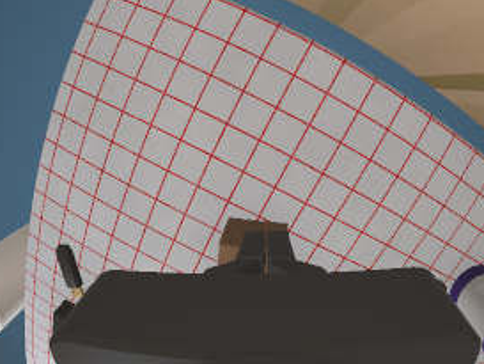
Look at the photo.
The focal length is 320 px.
The distance from the camera to point <36, 21> comes out to 94 cm.
The distance from the camera to the USB stick @ <70, 270> comes out to 25 cm.
The distance from the camera to point <60, 109> comes out to 22 cm.
